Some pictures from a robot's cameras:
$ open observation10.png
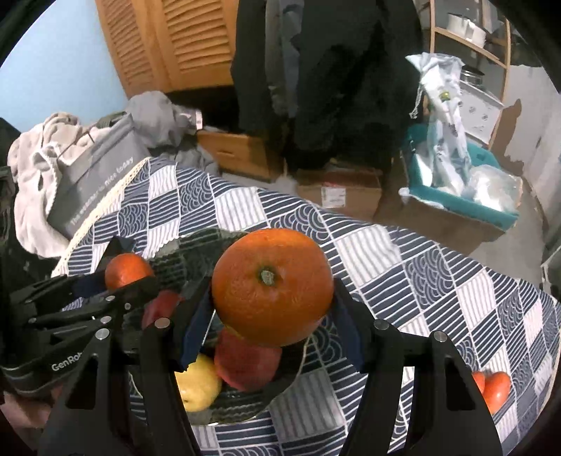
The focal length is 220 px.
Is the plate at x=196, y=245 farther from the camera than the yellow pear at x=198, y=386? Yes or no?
Yes.
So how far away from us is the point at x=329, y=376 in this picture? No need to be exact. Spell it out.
Seven inches.
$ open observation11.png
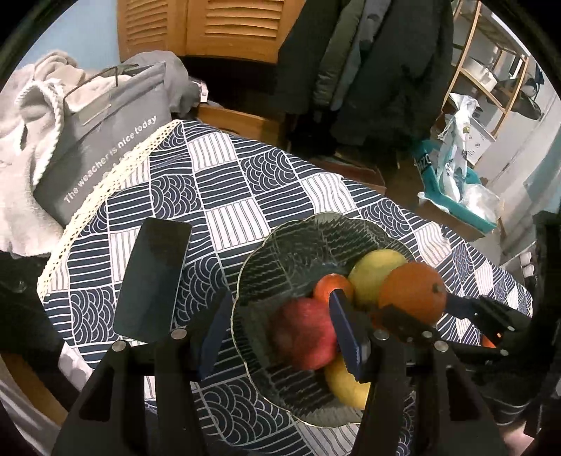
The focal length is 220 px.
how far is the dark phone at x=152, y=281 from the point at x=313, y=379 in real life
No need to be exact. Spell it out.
Eight inches.
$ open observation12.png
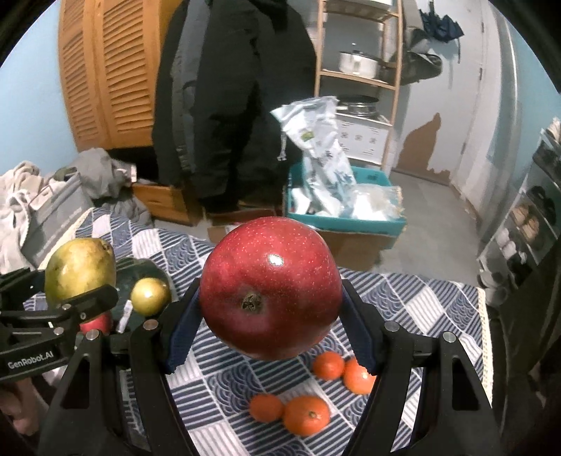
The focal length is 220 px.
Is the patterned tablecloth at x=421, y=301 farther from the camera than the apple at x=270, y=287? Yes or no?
Yes.
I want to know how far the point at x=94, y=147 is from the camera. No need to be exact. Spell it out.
Thirty-one inches.
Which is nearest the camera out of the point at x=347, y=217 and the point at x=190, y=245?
The point at x=190, y=245.
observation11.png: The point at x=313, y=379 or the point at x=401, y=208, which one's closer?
The point at x=313, y=379.
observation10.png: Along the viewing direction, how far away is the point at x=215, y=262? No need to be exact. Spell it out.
Twelve inches.
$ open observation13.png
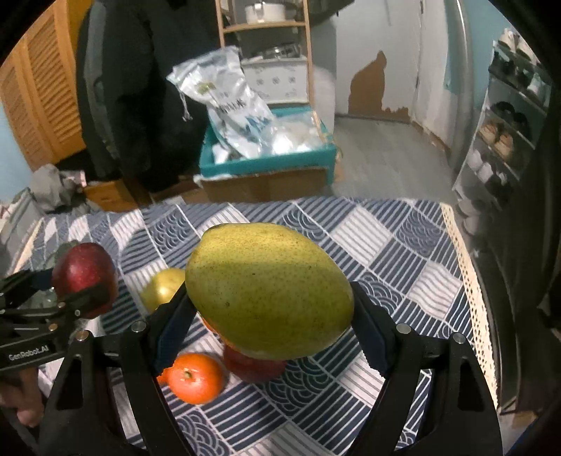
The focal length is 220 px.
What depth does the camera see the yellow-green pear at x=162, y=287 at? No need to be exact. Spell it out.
Nine inches.
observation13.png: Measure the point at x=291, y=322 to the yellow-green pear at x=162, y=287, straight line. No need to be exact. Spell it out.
Eight inches.
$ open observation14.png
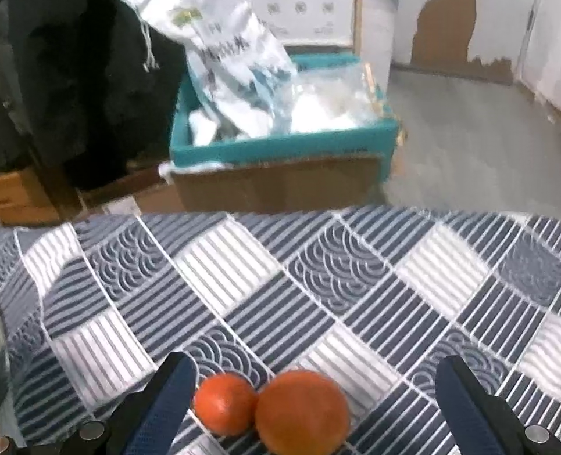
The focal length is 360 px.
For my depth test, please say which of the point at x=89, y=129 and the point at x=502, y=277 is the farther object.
The point at x=89, y=129.
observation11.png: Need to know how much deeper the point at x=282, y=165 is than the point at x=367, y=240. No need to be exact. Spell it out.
Two inches.
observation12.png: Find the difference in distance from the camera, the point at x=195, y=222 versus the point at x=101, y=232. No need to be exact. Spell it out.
Twenty-one inches.
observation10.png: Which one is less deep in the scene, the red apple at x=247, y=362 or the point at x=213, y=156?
The red apple at x=247, y=362.
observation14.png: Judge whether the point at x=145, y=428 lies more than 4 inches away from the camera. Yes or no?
No.
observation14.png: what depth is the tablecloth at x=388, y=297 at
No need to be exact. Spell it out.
Twelve inches.
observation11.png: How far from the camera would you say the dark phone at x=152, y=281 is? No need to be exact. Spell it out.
Eight inches.
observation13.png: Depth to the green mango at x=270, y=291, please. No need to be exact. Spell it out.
Three inches.
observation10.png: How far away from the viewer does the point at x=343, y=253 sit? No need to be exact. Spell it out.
Eleven inches.
